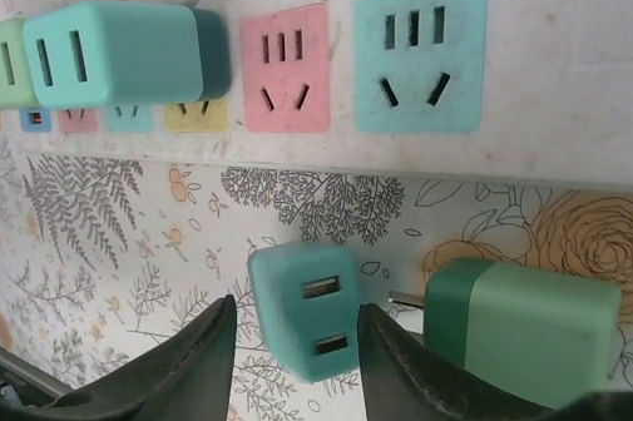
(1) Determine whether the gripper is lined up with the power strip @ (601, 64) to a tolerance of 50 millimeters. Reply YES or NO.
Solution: NO
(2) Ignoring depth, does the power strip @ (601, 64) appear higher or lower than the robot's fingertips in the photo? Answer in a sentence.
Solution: The power strip @ (601, 64) is higher in the photo.
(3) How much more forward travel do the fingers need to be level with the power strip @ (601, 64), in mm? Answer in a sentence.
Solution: Counting only the direction the gripper points, the power strip @ (601, 64) is ahead of the jaw tips by 7 millimeters.
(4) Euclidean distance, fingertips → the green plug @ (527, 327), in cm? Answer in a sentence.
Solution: From the fingertips, the distance to the green plug @ (527, 327) comes to 6.4 centimeters.
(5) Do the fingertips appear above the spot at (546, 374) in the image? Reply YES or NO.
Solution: YES.
